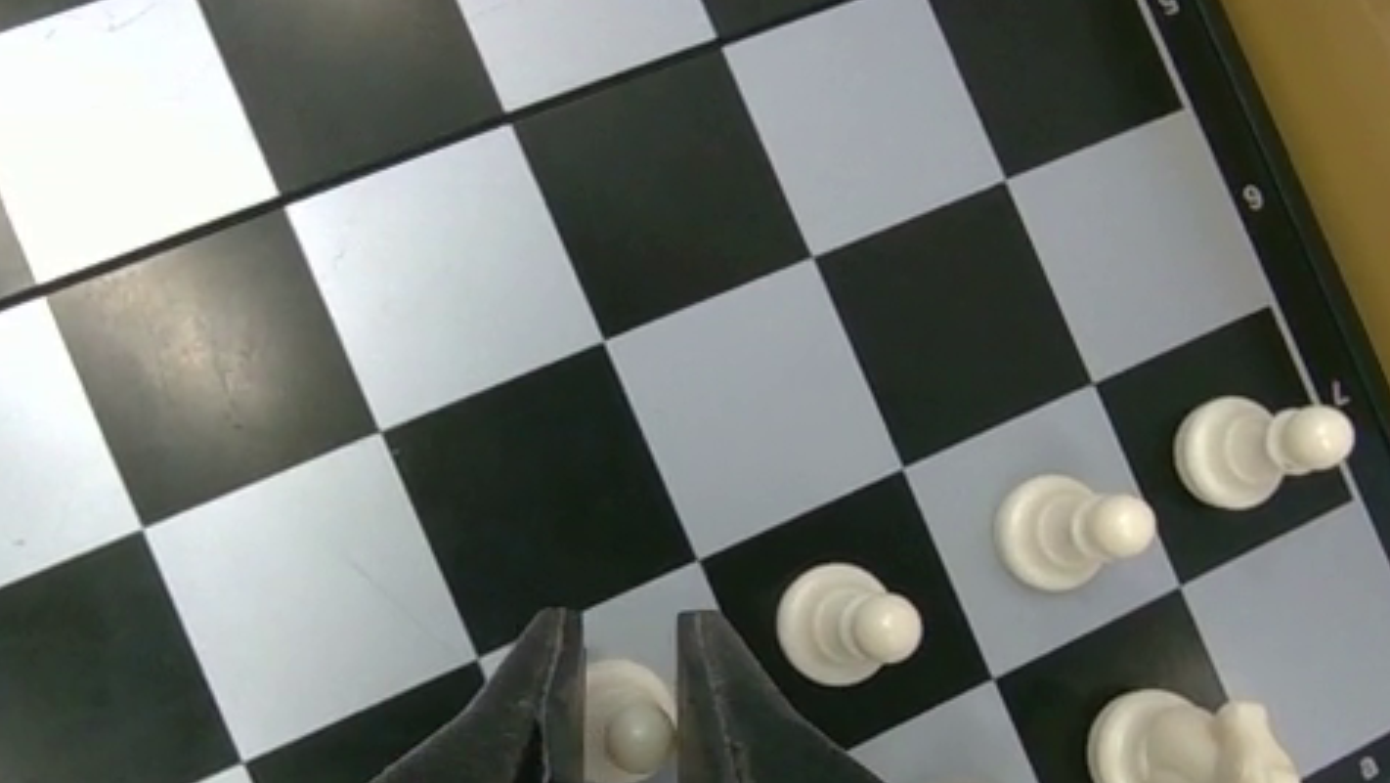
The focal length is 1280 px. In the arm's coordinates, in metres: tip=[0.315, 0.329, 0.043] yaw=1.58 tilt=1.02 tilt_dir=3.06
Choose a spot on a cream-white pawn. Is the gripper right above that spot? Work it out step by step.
Cream-white pawn: at (1071, 529)
Spot straight below the gripper: (610, 636)
Offset right in the image ≈ 0.059 m
Offset up in the image ≈ 0.014 m
Image right, in the arm's axes = (cos(yaw), sin(yaw)) = (cos(1.58), sin(1.58)) = (-0.009, 1.000)
Image up, in the arm's axes = (-sin(yaw), cos(yaw)) = (-1.000, -0.009)
Move = offset right × image right + offset up × image up = 0.059 × (-0.009, 1.000) + 0.014 × (-1.000, -0.009) = (-0.015, 0.059) m
Target = tip + move = (0.315, 0.329) + (-0.015, 0.059) = (0.300, 0.388) m
Length of the move = √((-0.015)² + 0.059²) = 0.061 m
Lined up (within 0.02 m)? 0.061 ≥ 0.02, so no
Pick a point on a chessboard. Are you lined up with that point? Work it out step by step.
Chessboard: at (183, 236)
Spot straight below the gripper: (610, 636)
Offset right in the image ≈ -0.056 m
Offset up in the image ≈ 0.050 m
Image right, in the arm's axes = (cos(yaw), sin(yaw)) = (cos(1.58), sin(1.58)) = (-0.009, 1.000)
Image up, in the arm's axes = (-sin(yaw), cos(yaw)) = (-1.000, -0.009)
Move = offset right × image right + offset up × image up = -0.056 × (-0.009, 1.000) + 0.050 × (-1.000, -0.009) = (-0.049, -0.056) m
Target = tip + move = (0.315, 0.329) + (-0.049, -0.056) = (0.266, 0.273) m
Length of the move = √((-0.049)² + (-0.056)²) = 0.074 m
Lined up (within 0.02 m)? 0.074 ≥ 0.02, so no
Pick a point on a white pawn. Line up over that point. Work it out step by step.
White pawn: at (1244, 447)
Spot straight below the gripper: (610, 636)
Offset right in the image ≈ 0.087 m
Offset up in the image ≈ 0.026 m
Image right, in the arm's axes = (cos(yaw), sin(yaw)) = (cos(1.58), sin(1.58)) = (-0.009, 1.000)
Image up, in the arm's axes = (-sin(yaw), cos(yaw)) = (-1.000, -0.009)
Move = offset right × image right + offset up × image up = 0.087 × (-0.009, 1.000) + 0.026 × (-1.000, -0.009) = (-0.027, 0.087) m
Target = tip + move = (0.315, 0.329) + (-0.027, 0.087) = (0.288, 0.416) m
Length of the move = √((-0.027)² + 0.087²) = 0.091 m
Lined up before moving (within 0.02 m)? 0.091 ≥ 0.02, so no
